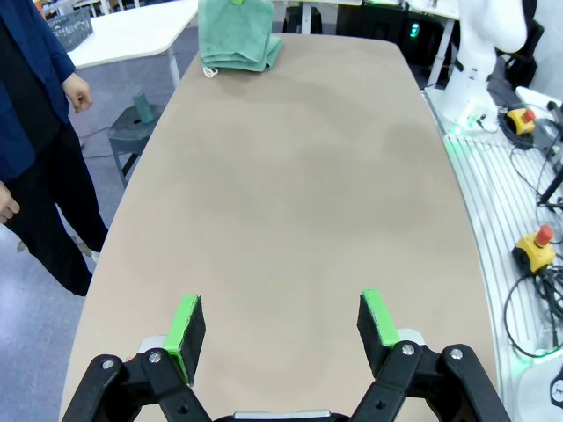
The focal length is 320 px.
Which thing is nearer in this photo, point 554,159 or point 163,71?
point 554,159

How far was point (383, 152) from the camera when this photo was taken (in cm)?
56.8

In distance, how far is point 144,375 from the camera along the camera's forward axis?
89 mm

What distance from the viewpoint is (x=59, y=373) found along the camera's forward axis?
1.091m

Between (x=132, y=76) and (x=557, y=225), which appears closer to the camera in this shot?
(x=557, y=225)

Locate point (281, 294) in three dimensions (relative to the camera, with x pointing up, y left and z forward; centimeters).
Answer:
(-10.3, -0.2, 41.5)

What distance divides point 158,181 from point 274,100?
0.996 feet

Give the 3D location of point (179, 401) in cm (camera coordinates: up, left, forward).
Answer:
(-5.1, 2.8, 7.5)

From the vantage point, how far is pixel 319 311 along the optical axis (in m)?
0.402

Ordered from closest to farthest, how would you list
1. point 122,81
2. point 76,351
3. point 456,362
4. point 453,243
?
point 456,362
point 76,351
point 453,243
point 122,81

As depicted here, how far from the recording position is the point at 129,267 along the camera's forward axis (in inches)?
17.27

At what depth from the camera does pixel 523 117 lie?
79.0 centimetres

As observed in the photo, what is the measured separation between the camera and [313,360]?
0.365 metres

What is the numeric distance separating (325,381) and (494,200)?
640 millimetres

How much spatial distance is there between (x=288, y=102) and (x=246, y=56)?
158 mm

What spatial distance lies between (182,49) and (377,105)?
2704 mm

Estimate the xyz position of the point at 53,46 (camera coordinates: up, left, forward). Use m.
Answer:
(0.458, 0.607, 0.607)

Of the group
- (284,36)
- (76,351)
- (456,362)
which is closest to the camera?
(456,362)

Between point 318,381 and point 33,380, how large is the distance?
153.1 cm

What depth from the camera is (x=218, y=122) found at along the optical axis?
2.039ft

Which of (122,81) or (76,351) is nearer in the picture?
(76,351)

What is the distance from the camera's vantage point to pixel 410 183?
0.524 meters

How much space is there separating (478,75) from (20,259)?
2.273 metres
